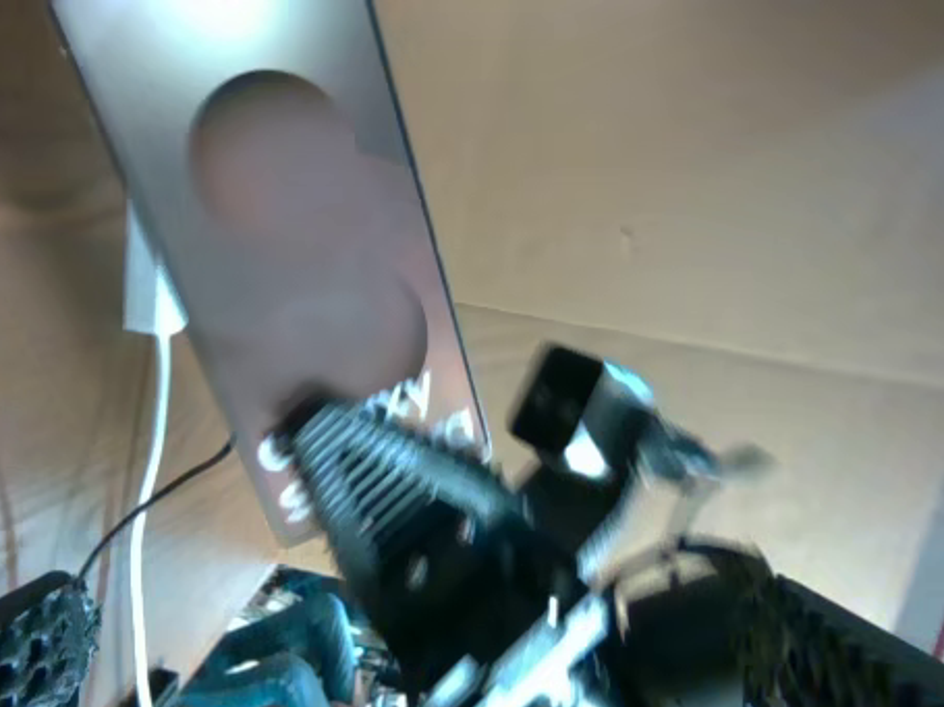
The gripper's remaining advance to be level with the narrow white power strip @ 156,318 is 34 centimetres.
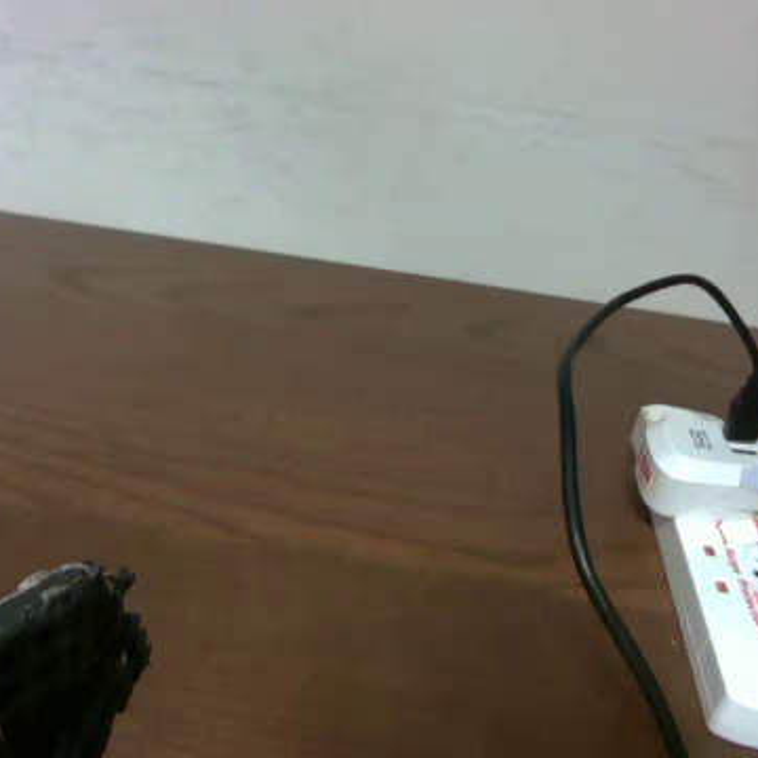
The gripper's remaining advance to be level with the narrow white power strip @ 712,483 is 22 centimetres.
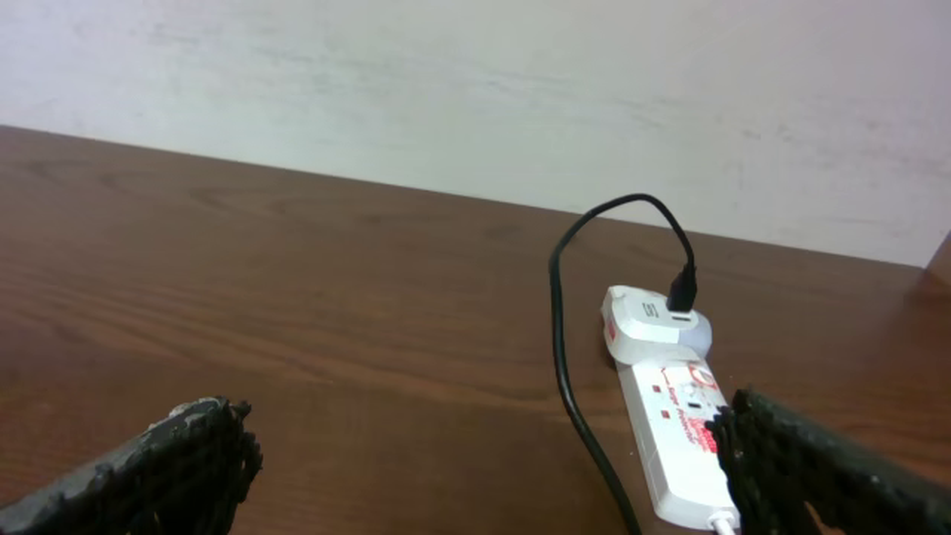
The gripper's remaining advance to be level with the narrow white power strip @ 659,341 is 22 centimetres.
